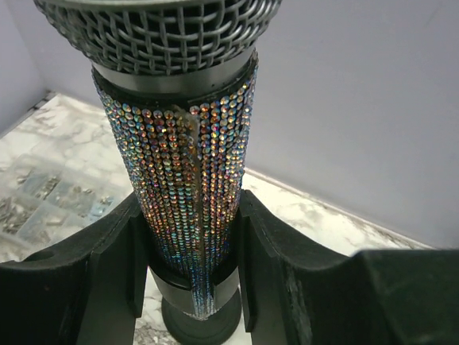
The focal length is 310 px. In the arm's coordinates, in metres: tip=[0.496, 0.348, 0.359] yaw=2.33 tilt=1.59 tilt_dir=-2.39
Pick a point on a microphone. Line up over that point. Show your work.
Microphone: pixel (182, 163)
Where the gripper would land: (196, 342)
Gap right in the image: about -0.003 m
Gap up in the image: about -0.033 m (measured in the arm's xy plane; from this camera angle, the point appears above the landing spot)
Image right, in the arm's axes = (cos(yaw), sin(yaw)) = (cos(2.33), sin(2.33)) = (-0.688, 0.725)
Image up, in the arm's axes = (-sin(yaw), cos(yaw)) = (-0.725, -0.688)
Move = gap right * image right + gap up * image up = -0.003 * (-0.688, 0.725) + (-0.033) * (-0.725, -0.688) = (0.026, 0.021) m
Goal = tip + move = (0.496, 0.348) + (0.026, 0.021) = (0.522, 0.369) m
Distance to move = sqrt(0.026^2 + 0.021^2) = 0.033 m
Lined up before moving (within 0.02 m)? 0.033 >= 0.02, so no
